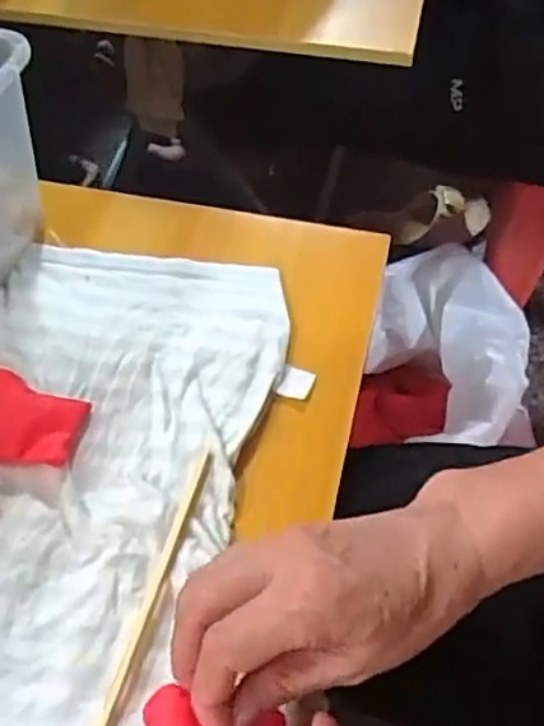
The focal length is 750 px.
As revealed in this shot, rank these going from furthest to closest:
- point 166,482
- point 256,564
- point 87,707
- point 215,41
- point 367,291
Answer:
point 215,41
point 367,291
point 166,482
point 87,707
point 256,564

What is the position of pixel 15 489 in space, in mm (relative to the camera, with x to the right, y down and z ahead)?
(-143, 68, 445)

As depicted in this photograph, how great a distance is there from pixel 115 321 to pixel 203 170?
29.18 inches

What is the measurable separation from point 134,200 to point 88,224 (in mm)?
38

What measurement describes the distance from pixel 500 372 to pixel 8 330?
535mm

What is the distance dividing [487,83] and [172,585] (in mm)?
582

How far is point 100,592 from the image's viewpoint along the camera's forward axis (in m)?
0.411

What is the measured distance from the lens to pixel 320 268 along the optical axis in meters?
0.515

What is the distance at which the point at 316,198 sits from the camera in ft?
3.875

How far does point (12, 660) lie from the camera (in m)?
0.399

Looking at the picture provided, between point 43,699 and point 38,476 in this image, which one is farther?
point 38,476

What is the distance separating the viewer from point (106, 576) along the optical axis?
41.4 cm

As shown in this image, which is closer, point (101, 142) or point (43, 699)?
point (43, 699)

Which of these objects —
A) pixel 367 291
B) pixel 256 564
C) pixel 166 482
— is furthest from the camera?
pixel 367 291

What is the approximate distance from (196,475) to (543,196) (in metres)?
0.514

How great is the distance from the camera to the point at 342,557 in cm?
32.1

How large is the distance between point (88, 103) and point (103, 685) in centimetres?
92.9

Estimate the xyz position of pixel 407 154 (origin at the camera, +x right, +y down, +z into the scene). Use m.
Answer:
(0.156, -0.241, 0.838)

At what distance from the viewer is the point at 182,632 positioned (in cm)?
32.3

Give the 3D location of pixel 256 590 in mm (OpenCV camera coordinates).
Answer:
(-6, 88, 316)

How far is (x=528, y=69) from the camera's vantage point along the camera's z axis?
0.713m

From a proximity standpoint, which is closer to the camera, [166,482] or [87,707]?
[87,707]

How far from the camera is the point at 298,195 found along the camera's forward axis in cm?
117.9
